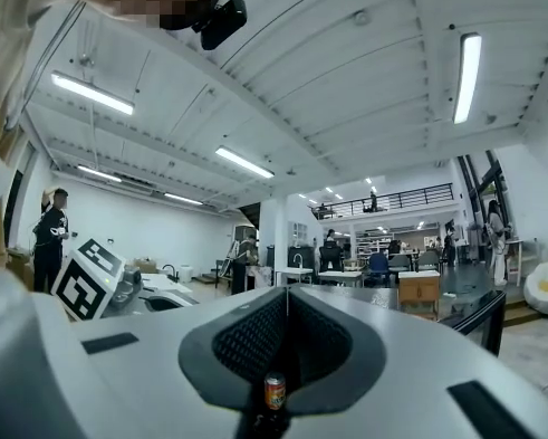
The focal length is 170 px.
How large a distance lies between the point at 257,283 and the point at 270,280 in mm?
325

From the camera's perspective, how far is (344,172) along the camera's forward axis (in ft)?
10.89

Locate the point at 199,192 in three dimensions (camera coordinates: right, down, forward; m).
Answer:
(-2.232, -0.763, 4.783)

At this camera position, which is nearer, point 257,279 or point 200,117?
point 200,117

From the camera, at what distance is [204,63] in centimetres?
117.1

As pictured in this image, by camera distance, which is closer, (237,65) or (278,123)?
(237,65)

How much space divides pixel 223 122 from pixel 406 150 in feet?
10.47

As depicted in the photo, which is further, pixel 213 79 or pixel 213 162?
pixel 213 162

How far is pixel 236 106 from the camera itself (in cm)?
184.4

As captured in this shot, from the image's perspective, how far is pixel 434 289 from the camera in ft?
5.51

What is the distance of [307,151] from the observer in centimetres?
245.9

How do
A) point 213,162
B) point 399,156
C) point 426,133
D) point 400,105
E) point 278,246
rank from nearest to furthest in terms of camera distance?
1. point 400,105
2. point 426,133
3. point 399,156
4. point 213,162
5. point 278,246

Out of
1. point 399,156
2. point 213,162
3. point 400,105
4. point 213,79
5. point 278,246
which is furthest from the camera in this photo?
point 278,246

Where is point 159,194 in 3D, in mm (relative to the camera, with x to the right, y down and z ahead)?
(-3610, -694, 4741)

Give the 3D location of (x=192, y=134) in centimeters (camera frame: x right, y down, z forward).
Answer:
(-135.4, -134.5, 241.2)

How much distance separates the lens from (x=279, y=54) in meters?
1.14

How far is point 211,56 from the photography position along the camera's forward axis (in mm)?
1158

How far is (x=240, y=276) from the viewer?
4.02m

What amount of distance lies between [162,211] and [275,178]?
378.1cm

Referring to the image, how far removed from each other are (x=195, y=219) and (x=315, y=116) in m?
5.03

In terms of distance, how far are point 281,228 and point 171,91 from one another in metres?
3.36

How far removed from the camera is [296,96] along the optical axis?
1.66m

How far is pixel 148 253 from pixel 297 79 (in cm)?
572.0
